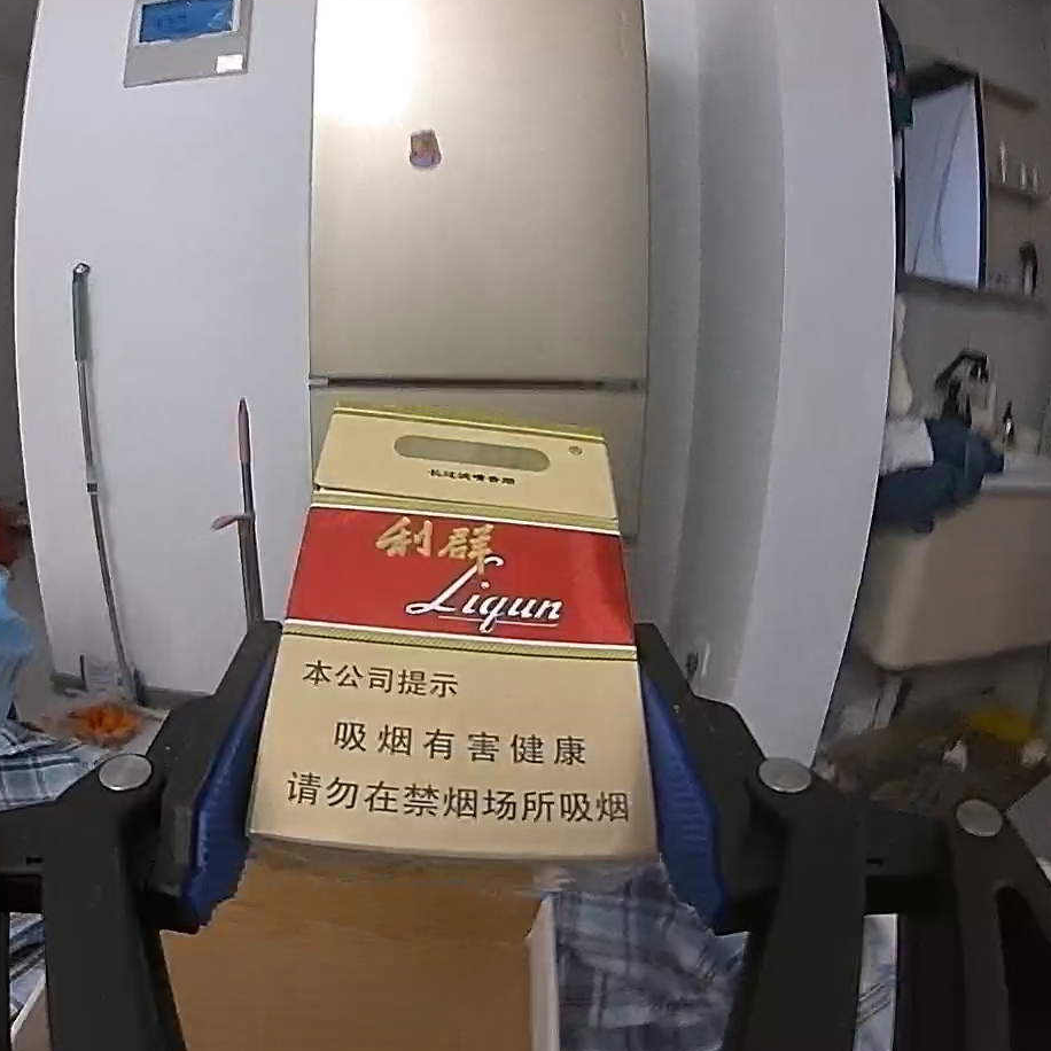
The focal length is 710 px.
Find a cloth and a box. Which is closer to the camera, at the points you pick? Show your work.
Cloth: at (649, 986), depth: about 29.0 cm
Box: at (451, 706), depth: about 9.5 cm
Compare the depths: 9.5 < 29.0
Closer to the camera: box
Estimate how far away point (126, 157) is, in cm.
146.9
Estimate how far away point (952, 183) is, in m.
1.444
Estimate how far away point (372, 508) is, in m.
0.119
